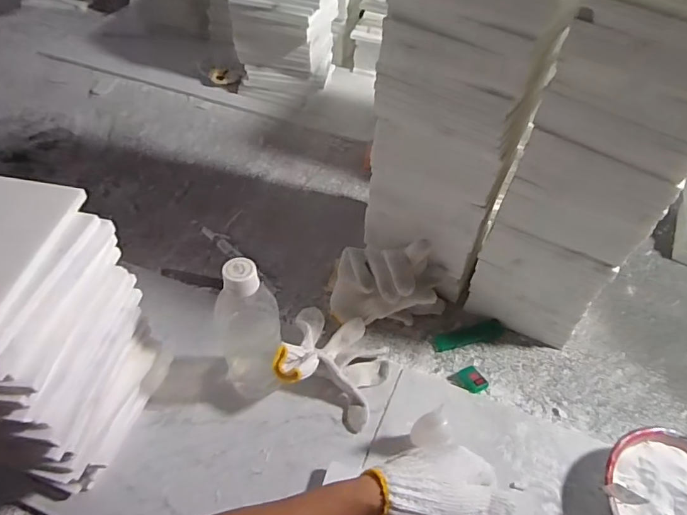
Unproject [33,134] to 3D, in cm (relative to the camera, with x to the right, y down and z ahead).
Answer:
(-56.9, -22.5, 95.1)

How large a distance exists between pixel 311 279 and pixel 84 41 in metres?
0.908

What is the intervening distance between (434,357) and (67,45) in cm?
112.7

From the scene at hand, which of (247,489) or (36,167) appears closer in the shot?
(247,489)

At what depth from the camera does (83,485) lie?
1.641 feet

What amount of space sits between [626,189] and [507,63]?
173mm

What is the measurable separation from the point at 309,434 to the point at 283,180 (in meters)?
0.488

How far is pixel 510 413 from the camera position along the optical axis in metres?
0.567

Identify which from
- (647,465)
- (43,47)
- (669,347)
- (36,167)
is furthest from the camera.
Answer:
(43,47)

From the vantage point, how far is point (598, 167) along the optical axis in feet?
1.513

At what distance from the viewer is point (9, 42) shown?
120.2cm

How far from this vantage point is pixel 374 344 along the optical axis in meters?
0.641

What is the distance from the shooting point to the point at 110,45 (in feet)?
3.985

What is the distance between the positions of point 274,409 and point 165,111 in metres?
0.722

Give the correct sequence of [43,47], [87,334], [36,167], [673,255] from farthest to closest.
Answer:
[43,47] → [36,167] → [673,255] → [87,334]

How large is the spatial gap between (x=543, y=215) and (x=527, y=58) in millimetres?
174

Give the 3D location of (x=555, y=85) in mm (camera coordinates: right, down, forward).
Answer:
(199, -161, 437)

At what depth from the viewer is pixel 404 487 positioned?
0.359m

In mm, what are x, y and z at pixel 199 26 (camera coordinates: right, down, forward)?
(-338, -549, 1203)

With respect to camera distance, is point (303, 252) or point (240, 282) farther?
point (303, 252)

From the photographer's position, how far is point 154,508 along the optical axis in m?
0.493

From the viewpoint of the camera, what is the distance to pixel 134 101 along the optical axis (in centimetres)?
105.4
